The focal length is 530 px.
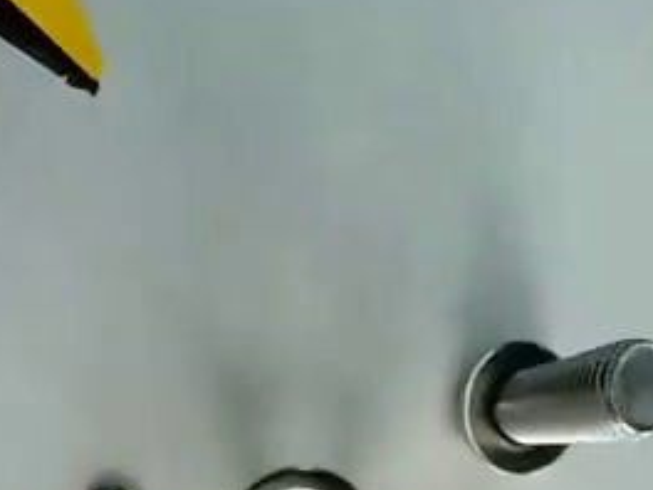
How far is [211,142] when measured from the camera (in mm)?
162

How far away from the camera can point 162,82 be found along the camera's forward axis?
169 millimetres

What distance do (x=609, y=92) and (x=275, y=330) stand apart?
163 mm

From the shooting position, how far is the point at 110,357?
0.136m

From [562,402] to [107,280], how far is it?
4.88 inches

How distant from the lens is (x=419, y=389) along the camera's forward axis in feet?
0.461

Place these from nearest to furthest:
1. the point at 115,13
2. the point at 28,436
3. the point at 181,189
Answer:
the point at 28,436 < the point at 181,189 < the point at 115,13

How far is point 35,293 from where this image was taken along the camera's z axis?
0.461 feet

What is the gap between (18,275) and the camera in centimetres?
14.2

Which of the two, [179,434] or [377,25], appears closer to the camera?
[179,434]

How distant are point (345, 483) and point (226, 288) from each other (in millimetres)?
63

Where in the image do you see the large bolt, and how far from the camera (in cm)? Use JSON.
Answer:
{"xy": [575, 397], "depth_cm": 9.0}

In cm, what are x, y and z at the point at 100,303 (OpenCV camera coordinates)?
(-6.5, 1.6, 14.1)

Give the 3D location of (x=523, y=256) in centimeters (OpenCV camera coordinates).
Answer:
(6.2, 0.3, 15.7)

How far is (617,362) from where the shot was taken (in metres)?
0.081

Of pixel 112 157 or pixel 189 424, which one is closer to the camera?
pixel 189 424

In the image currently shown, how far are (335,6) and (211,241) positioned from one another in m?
0.105

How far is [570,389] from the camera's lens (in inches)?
3.65
